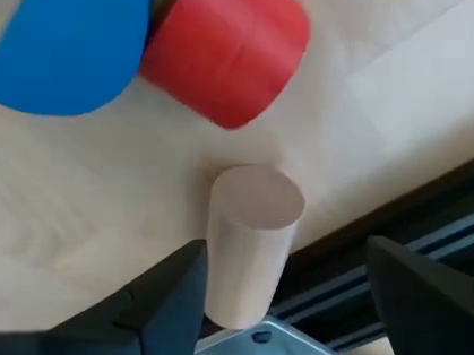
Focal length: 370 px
- What gripper opening do I need for the pale wooden cylinder? Measure in millimetres. Digits only.
= 28
- Given the red block and the pale wooden cylinder, return the one farther from the camera.
= pale wooden cylinder
